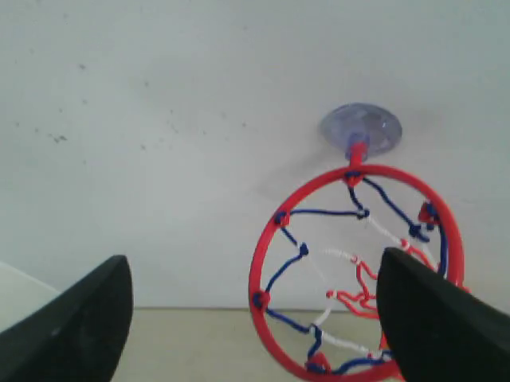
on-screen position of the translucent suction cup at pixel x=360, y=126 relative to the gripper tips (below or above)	Above.
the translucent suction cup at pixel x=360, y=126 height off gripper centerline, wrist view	Up 2.3 cm.
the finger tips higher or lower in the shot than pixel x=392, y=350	Higher.
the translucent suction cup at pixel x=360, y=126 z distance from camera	20.7 cm.
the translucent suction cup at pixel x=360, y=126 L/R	Right.
